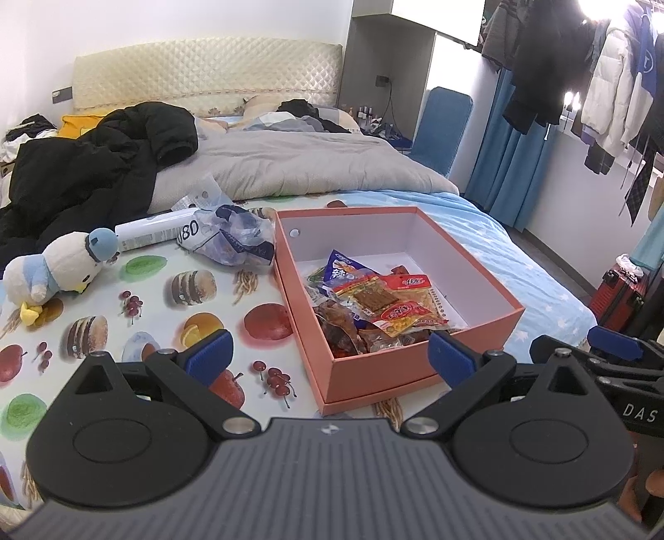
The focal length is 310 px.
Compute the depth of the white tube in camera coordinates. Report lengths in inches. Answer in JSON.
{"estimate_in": 23.2}
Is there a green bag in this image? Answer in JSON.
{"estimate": false}
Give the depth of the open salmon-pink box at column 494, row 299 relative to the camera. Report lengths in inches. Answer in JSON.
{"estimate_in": 17.6}
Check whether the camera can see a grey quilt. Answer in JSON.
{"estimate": true}
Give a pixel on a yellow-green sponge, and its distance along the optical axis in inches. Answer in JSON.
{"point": null, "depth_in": null}
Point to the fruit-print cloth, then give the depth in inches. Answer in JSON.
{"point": [125, 308], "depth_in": 17.8}
